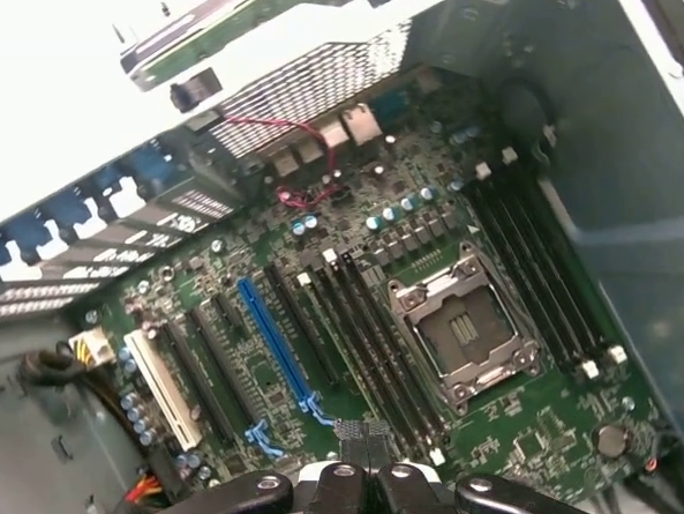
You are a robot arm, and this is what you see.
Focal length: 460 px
In camera coordinates, the surface at column 384, row 319 has a depth of 12 inches.
When the surface at column 481, row 20 and the surface at column 571, row 462 are compared by camera distance, the farther is the surface at column 571, row 462.
The z-distance from the camera to the surface at column 564, row 387 is 12 inches.
Going straight from the surface at column 481, row 20 to the surface at column 564, row 387 covers 9 inches.
